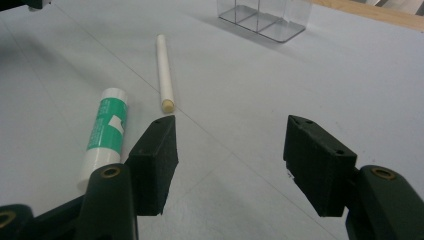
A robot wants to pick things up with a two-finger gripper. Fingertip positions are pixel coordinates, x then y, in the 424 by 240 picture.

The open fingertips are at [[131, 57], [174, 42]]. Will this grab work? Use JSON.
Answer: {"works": false, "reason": "off_balance"}

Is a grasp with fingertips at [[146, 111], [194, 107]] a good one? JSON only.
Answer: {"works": false, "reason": "off_balance"}

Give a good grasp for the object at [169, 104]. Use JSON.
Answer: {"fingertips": [[150, 72], [178, 67]]}

